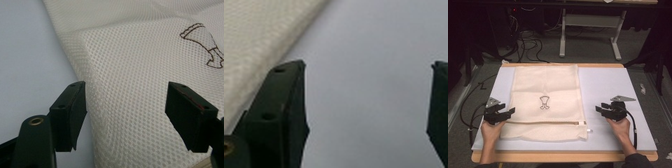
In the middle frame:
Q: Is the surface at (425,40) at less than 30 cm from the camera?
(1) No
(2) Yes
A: 2
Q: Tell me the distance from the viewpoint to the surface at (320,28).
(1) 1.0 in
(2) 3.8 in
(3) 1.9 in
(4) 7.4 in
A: 4
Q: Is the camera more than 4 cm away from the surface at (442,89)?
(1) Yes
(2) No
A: 1
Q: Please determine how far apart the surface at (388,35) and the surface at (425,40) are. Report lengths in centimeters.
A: 1.9 cm
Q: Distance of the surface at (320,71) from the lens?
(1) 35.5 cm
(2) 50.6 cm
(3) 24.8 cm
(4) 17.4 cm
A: 4
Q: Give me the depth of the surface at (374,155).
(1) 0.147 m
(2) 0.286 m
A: 1
